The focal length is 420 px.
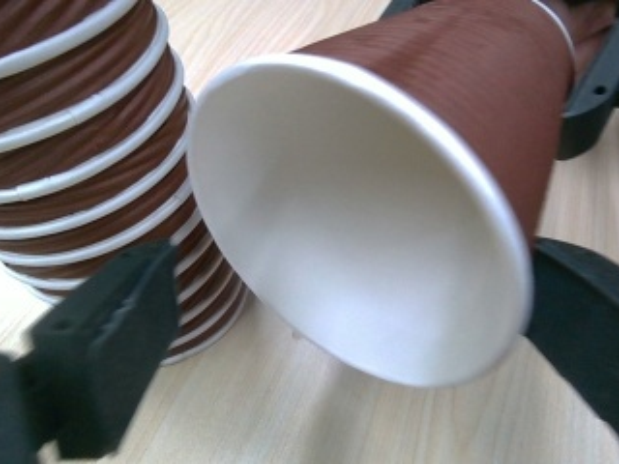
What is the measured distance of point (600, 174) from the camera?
0.252m

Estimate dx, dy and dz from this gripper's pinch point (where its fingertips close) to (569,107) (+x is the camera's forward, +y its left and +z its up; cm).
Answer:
(0.1, -6.2, 4.2)

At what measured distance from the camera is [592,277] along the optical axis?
0.068 metres

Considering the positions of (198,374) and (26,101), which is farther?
(198,374)

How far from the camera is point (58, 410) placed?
6.5 cm

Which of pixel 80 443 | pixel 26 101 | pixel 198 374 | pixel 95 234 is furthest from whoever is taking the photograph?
pixel 198 374

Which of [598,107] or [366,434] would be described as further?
[366,434]

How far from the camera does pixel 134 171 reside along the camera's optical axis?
0.124 metres

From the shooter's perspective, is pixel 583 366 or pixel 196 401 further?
pixel 196 401

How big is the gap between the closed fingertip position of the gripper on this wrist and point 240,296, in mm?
104

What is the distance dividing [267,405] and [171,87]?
0.132 metres

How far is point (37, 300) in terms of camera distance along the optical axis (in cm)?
22.5

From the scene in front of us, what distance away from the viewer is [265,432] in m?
0.173

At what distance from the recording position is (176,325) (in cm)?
9.3

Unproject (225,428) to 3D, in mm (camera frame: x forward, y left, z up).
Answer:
(175, 35, -82)

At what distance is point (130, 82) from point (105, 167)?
2.4 centimetres

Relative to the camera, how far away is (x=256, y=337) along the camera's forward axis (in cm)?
20.0

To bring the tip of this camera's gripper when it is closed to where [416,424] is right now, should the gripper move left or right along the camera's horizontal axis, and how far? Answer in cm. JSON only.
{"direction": "right", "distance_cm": 3.5}

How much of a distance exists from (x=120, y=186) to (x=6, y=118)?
1.29 inches

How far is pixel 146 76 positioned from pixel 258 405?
13.6cm

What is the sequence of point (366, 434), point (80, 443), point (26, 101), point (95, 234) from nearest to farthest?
point (80, 443) → point (26, 101) → point (95, 234) → point (366, 434)

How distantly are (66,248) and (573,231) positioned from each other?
24.0 cm

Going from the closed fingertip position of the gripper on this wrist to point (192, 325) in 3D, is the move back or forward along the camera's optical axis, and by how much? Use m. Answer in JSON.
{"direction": "forward", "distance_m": 0.069}

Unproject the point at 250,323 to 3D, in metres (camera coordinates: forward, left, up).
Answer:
(0.205, 0.029, -0.045)

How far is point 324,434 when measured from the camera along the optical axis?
17.1 cm

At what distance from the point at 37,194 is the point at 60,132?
1.8cm

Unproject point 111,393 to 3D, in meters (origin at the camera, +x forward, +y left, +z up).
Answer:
(0.068, 0.032, -0.026)
